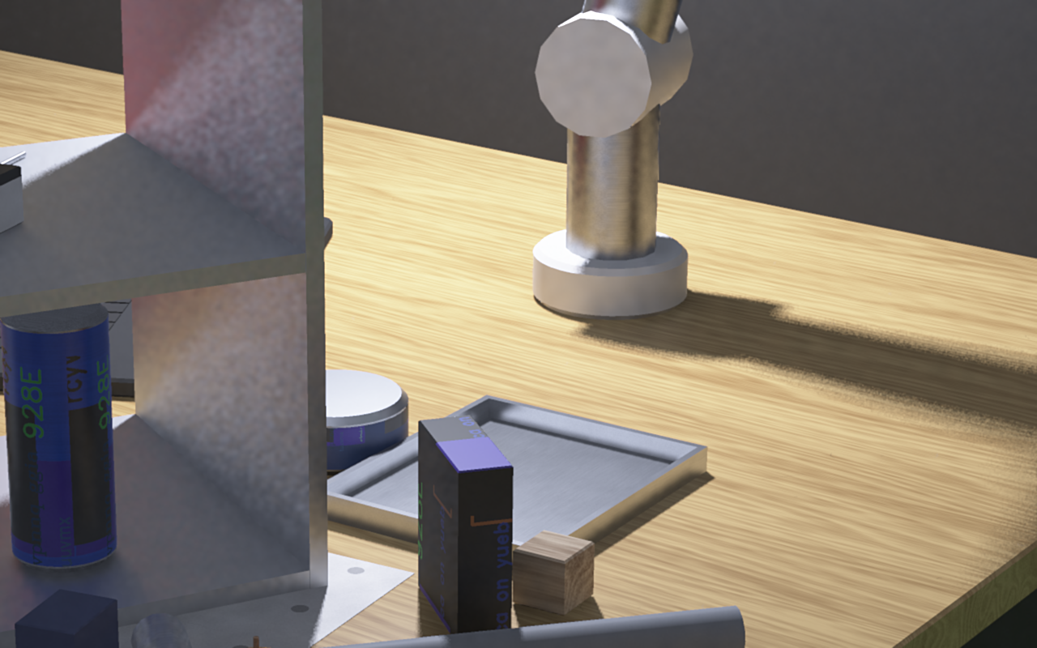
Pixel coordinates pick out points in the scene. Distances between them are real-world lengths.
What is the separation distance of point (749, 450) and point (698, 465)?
0.170 feet

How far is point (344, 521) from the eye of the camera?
1499mm

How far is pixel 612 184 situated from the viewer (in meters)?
1.81

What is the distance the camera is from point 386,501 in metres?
1.52

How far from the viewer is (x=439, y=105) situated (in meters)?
2.23

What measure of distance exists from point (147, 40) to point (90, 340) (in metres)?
0.21

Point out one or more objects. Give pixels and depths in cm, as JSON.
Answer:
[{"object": "can", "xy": [59, 437], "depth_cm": 138.3}, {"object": "block", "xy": [553, 573], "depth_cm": 138.9}]

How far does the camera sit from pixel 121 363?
170.0cm

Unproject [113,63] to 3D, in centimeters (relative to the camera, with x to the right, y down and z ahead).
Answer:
(-35.1, -22.6, 243.0)

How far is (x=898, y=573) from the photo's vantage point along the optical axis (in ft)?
4.75

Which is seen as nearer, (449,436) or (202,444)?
(449,436)

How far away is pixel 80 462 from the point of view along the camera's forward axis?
1.39 meters

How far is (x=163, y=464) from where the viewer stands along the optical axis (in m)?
1.55

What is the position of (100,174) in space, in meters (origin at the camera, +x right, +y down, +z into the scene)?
(-0.223, -0.079, 1.488)

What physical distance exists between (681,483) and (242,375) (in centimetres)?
26.0

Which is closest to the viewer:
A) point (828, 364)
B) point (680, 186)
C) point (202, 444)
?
point (202, 444)

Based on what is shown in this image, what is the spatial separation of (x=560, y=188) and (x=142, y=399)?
58.0 centimetres

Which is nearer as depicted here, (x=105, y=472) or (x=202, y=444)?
(x=105, y=472)
